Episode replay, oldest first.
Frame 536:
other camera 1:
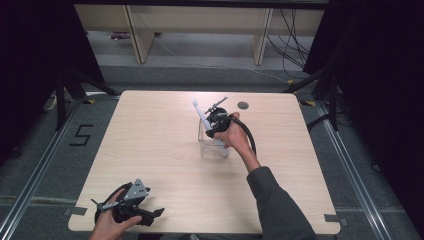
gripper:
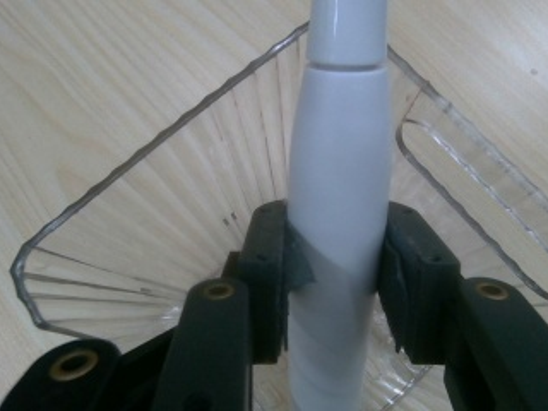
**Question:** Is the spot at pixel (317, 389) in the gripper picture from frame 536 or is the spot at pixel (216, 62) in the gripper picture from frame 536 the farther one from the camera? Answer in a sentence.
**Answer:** The more distant is the spot at pixel (216, 62) in the gripper picture from frame 536.

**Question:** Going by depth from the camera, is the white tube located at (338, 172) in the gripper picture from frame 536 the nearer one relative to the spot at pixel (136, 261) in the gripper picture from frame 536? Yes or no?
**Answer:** Yes

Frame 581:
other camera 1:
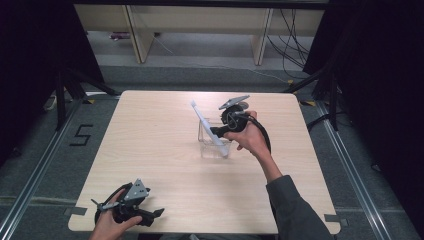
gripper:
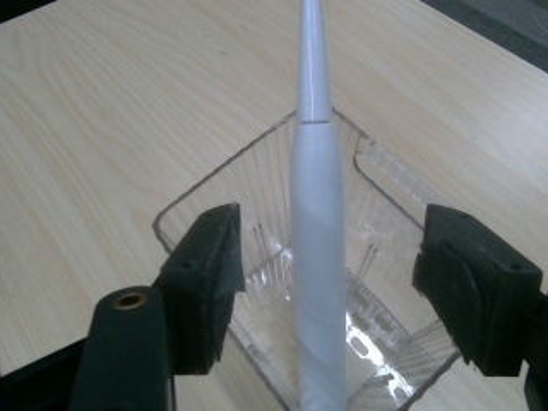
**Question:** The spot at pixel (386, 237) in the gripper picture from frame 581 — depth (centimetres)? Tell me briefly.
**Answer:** Somewhere near 18.9 cm.

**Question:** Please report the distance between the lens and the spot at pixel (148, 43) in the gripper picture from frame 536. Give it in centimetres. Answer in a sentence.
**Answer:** Its depth is about 21.9 cm.

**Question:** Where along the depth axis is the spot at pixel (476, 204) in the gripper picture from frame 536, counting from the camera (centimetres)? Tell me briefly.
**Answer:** Looks like 18.8 cm.

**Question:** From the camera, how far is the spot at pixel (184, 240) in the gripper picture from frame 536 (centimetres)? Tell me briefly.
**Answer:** Depth: 18.6 cm.

